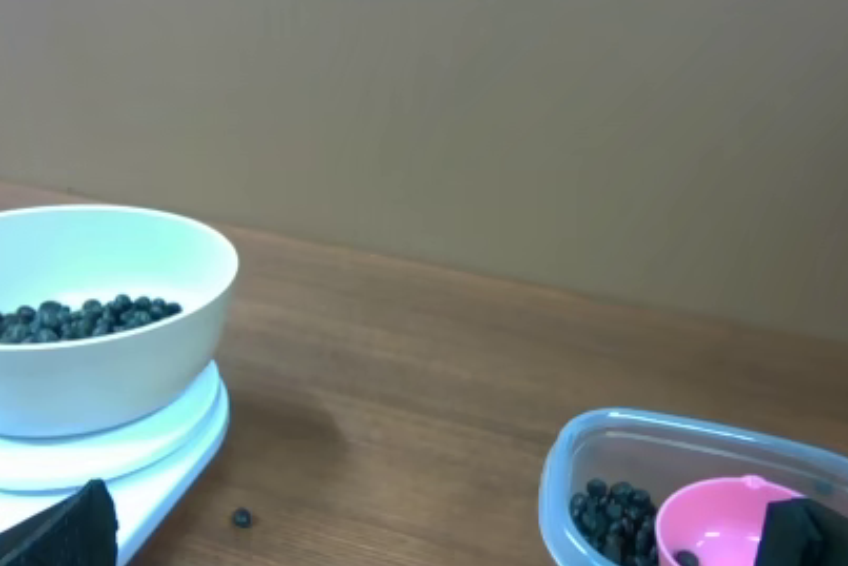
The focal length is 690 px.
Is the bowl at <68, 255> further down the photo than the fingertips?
No

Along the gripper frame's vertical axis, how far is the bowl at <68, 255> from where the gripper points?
8.6cm down

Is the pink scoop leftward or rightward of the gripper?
Right

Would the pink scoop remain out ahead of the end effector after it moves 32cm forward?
No

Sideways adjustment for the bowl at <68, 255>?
23.1cm left

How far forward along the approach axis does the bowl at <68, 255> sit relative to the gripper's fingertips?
30.5cm

